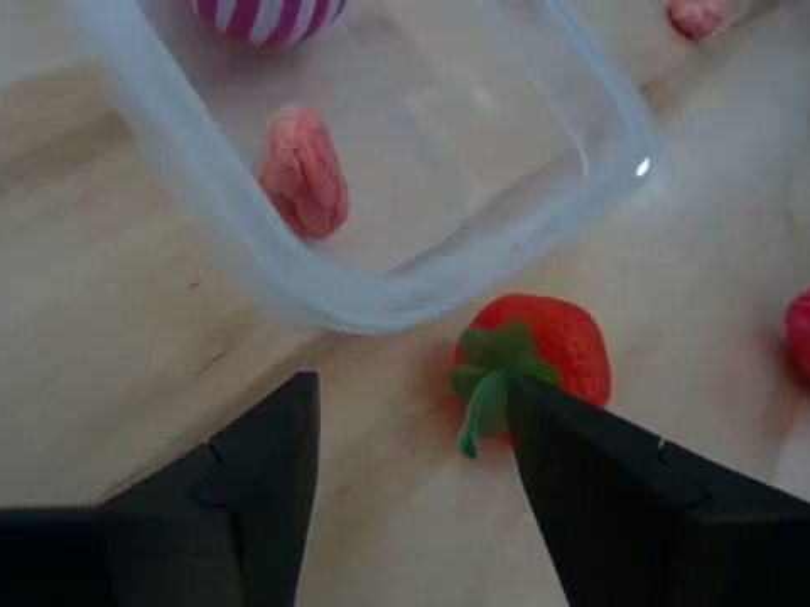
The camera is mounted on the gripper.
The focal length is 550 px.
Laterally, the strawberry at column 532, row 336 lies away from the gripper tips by 28 millimeters to the right.
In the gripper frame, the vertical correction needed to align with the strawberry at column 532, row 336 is 7 millimeters up.
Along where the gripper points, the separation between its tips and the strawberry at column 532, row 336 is 19 millimeters.
